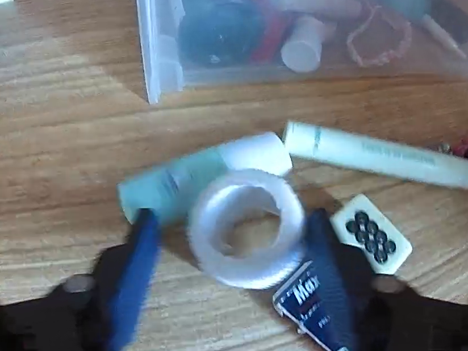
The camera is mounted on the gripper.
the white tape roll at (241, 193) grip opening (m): 0.04
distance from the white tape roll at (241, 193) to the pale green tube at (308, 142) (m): 0.04
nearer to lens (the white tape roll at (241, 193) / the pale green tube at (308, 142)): white tape roll
